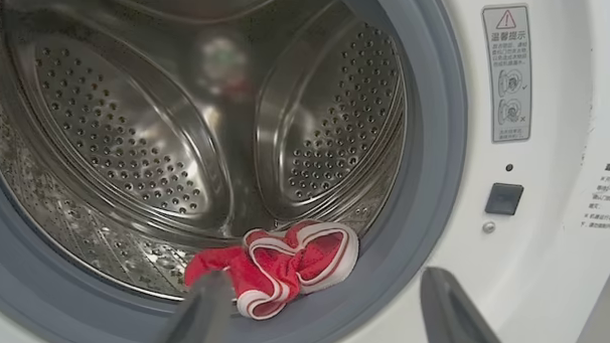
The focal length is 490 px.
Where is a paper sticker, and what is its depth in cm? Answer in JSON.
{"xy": [505, 16], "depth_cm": 27.8}
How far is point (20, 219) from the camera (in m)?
0.37
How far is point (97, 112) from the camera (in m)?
0.63
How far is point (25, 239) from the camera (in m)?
0.36
